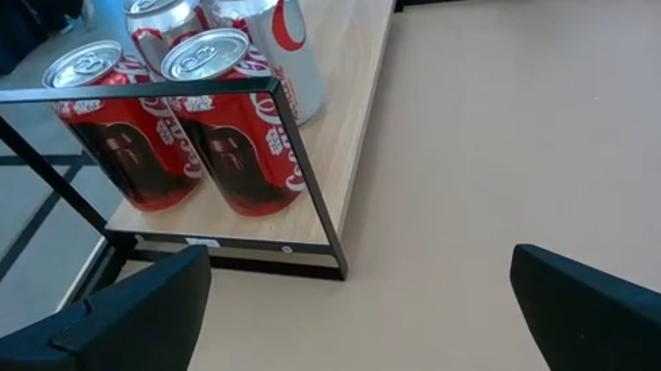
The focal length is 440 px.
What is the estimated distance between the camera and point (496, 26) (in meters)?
0.503

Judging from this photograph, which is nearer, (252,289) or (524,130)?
(252,289)

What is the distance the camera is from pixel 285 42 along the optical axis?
328mm

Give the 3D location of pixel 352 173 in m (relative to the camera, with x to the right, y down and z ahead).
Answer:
(0.017, -0.009, 0.341)

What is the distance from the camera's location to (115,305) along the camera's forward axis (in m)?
0.072

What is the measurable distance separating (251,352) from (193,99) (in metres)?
0.178

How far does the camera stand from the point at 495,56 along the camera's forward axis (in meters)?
0.468

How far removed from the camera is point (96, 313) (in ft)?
0.225

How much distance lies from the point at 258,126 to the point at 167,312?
0.193 meters

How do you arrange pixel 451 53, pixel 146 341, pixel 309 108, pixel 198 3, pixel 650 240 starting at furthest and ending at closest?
pixel 451 53 > pixel 309 108 > pixel 198 3 > pixel 650 240 > pixel 146 341

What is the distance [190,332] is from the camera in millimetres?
93

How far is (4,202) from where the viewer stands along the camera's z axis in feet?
6.391

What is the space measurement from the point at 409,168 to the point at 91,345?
34.6cm

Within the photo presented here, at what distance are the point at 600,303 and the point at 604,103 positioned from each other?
0.379 metres

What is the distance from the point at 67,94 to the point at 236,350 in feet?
0.652

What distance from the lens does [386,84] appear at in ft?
1.563

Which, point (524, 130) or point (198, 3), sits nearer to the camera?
point (198, 3)

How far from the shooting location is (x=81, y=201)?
0.332 meters

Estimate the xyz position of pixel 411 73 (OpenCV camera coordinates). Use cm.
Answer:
(8.7, -12.1, 47.8)

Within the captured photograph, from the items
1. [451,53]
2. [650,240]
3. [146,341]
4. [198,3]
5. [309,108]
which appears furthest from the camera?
[451,53]

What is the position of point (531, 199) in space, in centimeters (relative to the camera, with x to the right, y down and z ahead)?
(15.4, 1.1, 33.9)

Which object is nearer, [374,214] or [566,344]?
[566,344]

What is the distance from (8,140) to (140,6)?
0.452ft
